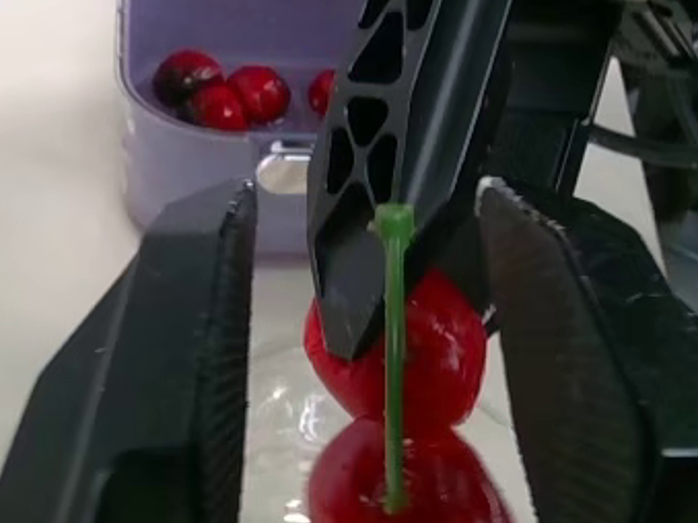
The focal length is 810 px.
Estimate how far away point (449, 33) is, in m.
0.112
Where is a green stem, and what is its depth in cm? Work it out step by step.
Pixel: (392, 311)
Opposite edges: (382, 505), (394, 202)
Size in pixels = sqrt((394 - 382)**2 + (505 - 202)**2) = 303 px
Real size ~ 3.8 cm
Distance from the camera = focal length * real size / size in pixels = 810 * 3.8 / 303 = 10.2 cm
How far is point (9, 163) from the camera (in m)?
0.357
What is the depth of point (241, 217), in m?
0.083
